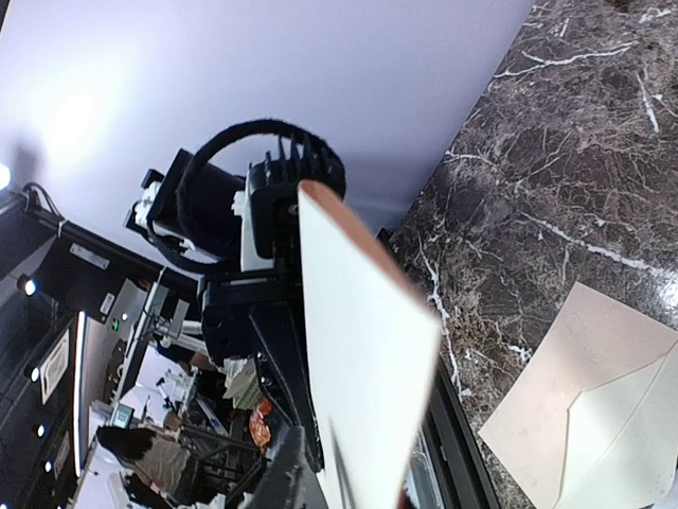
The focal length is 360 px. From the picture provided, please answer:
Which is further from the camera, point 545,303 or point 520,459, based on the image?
point 545,303

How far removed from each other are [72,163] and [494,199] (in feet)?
2.455

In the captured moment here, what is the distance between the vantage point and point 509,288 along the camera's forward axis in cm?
33.6

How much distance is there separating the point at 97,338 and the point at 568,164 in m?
6.745

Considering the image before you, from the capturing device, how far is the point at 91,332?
5.136 metres

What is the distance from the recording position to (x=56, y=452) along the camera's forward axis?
11.525ft

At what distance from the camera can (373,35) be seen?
0.529 metres

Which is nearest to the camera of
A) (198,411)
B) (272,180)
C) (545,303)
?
(272,180)

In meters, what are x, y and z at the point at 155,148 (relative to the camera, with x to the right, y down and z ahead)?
(-0.318, -0.195, 0.595)

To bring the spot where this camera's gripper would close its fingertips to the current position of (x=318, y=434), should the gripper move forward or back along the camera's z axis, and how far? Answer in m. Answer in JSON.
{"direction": "forward", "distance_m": 0.046}

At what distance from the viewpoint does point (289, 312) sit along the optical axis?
17.0 cm

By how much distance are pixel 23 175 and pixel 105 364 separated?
6.263m

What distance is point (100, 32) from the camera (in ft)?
1.574

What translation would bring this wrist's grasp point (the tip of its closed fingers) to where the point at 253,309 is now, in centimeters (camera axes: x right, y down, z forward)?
(-3.7, -2.6, 7.8)

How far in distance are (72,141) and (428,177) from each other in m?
0.696

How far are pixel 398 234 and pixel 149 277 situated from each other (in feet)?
1.680

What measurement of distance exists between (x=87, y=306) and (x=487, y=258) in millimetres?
857

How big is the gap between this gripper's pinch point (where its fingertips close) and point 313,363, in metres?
0.043

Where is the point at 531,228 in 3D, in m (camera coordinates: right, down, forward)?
(0.210, -0.028, 0.337)

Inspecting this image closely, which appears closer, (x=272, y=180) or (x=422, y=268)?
(x=272, y=180)

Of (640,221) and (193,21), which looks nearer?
(640,221)

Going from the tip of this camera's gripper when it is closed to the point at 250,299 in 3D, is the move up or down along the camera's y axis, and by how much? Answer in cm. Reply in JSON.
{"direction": "up", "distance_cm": 3.0}

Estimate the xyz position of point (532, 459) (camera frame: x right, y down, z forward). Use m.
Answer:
(0.158, 0.159, 0.222)

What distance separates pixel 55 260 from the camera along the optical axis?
732 mm

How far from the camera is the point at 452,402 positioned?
339mm

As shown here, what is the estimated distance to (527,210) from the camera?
13.84 inches

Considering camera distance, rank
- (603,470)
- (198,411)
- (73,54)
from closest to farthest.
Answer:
(603,470) < (73,54) < (198,411)
